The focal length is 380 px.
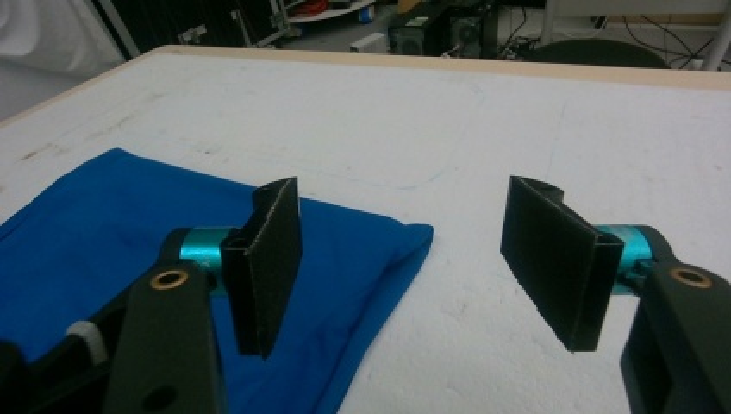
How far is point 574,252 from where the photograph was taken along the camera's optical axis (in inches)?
3.04

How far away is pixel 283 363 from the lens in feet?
0.618

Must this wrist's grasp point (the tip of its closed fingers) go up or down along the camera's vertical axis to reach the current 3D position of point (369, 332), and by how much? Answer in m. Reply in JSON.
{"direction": "down", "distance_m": 0.059}

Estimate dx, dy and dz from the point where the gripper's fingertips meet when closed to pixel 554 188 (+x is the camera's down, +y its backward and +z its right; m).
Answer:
(-0.011, 0.016, 0.040)

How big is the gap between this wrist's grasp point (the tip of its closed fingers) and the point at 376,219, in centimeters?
13.3

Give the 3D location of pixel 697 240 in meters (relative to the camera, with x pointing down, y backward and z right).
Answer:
(0.019, -0.209, 0.187)

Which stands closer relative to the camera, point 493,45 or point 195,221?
point 195,221

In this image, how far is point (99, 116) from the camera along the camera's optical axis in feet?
1.605

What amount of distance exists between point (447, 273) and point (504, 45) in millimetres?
1852

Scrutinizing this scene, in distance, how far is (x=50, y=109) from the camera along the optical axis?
537 mm

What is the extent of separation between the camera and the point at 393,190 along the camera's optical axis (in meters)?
0.282

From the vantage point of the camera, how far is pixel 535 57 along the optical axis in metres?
0.923

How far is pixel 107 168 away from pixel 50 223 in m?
0.075

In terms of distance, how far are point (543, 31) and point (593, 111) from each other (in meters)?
1.504

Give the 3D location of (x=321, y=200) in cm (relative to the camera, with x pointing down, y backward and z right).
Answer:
(-0.4, -28.6, -3.3)

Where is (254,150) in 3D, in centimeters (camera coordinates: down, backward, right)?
(-5.3, -35.8, -10.6)

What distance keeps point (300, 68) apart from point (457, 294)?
394 mm

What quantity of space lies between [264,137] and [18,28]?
5.436 feet

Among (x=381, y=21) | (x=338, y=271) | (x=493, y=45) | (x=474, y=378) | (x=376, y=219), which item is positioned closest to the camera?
(x=474, y=378)

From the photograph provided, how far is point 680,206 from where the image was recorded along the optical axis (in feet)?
0.750

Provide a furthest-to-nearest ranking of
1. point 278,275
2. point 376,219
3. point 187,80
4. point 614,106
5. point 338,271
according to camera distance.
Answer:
point 187,80 > point 614,106 > point 376,219 > point 338,271 > point 278,275

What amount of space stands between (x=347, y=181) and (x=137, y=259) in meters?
0.164

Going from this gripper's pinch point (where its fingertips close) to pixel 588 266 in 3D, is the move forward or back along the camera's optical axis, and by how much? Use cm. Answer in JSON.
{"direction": "back", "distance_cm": 3.9}

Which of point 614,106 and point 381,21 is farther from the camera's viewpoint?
point 381,21

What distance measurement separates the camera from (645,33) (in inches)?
71.07

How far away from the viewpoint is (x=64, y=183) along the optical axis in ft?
1.140

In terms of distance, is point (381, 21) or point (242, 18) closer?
point (242, 18)
